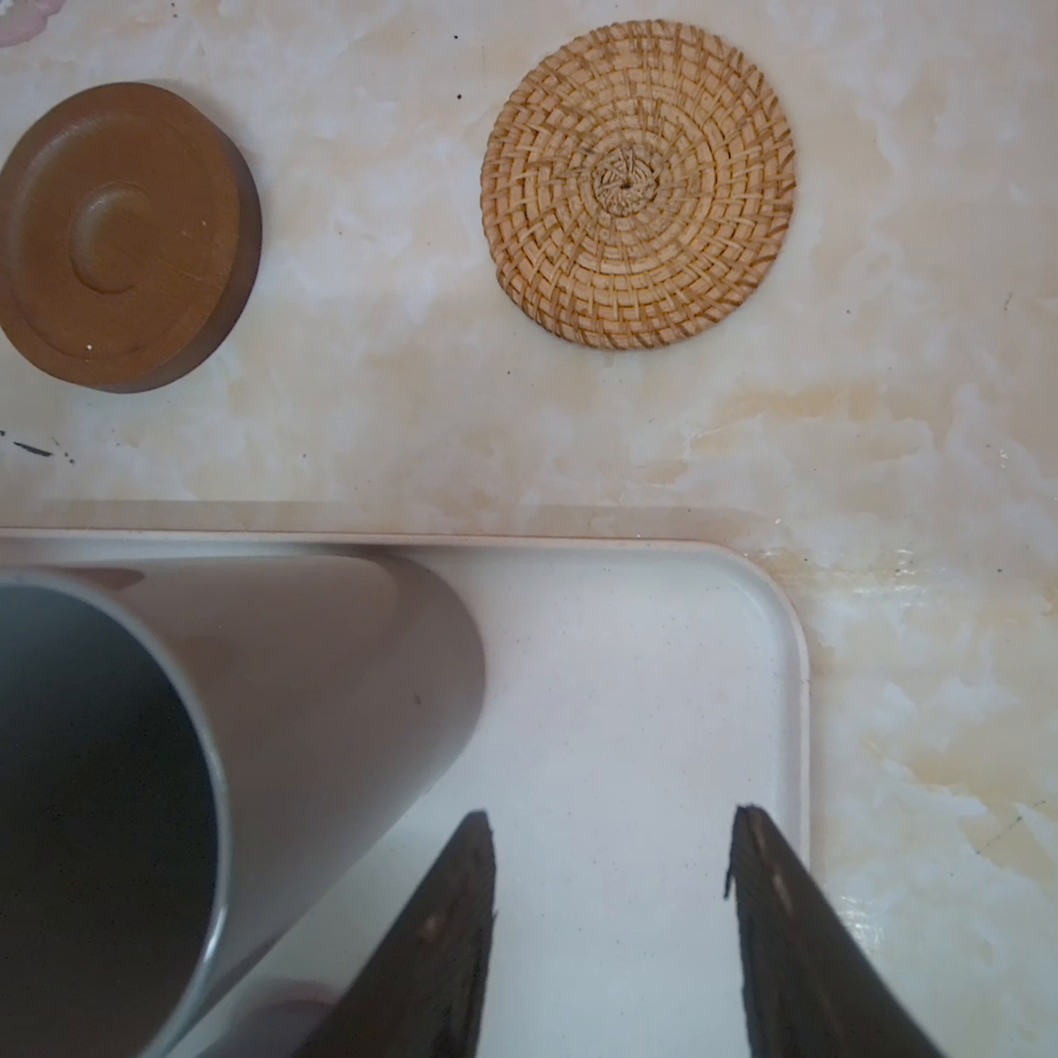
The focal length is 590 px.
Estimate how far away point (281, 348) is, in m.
0.221
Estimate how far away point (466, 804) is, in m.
0.199
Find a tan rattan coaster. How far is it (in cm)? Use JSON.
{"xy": [641, 160], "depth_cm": 20.2}
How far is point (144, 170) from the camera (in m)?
0.223
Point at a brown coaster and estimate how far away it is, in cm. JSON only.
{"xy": [123, 214], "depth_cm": 22.6}
